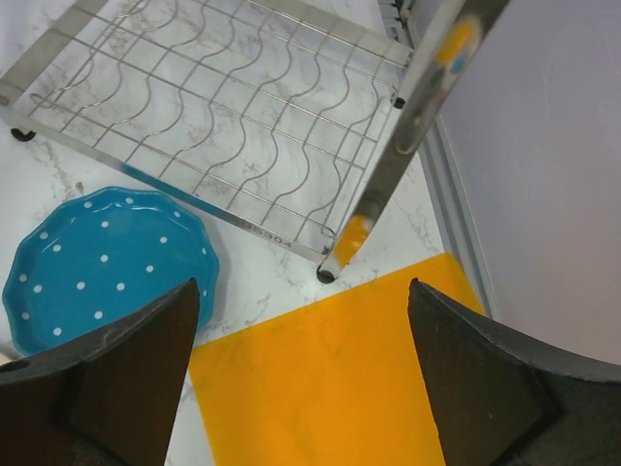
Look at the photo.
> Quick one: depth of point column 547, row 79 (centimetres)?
38.6 centimetres.
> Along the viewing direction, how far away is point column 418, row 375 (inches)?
15.8 inches.
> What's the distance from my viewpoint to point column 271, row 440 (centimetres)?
36.6 centimetres.
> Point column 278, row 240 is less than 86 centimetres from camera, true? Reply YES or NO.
YES.
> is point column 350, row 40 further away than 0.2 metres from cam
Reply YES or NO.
YES.
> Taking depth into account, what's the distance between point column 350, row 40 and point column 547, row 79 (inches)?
10.0 inches.
